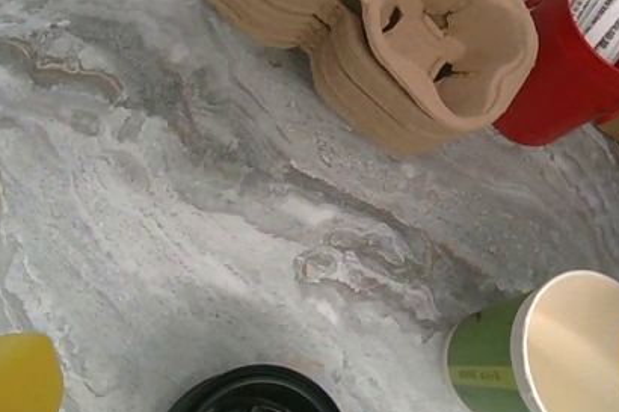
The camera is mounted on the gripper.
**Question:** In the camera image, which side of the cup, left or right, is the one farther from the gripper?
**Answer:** right

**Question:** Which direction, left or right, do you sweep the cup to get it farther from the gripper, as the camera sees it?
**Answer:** right

